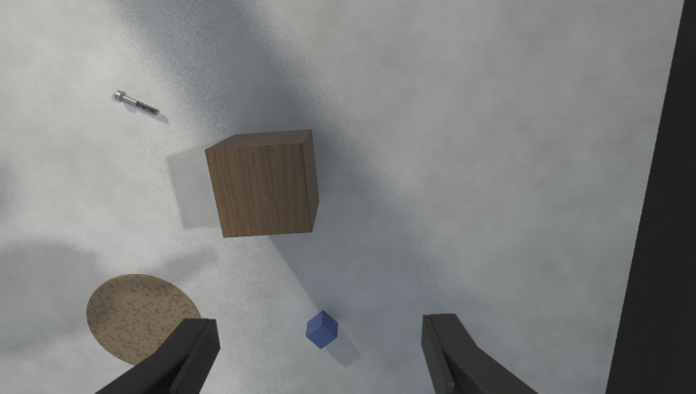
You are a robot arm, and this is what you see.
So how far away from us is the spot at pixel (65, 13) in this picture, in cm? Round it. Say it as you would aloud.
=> twenty-three centimetres
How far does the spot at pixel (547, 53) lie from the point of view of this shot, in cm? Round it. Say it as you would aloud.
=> twenty-four centimetres
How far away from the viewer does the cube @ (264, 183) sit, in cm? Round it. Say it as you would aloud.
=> twenty-one centimetres
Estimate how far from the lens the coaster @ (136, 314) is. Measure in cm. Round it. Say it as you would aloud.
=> thirty-one centimetres
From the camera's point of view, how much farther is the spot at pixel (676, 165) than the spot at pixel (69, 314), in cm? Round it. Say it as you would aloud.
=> sixteen centimetres
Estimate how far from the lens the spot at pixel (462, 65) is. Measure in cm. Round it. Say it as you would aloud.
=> twenty-four centimetres
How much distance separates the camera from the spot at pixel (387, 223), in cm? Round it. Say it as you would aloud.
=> twenty-eight centimetres
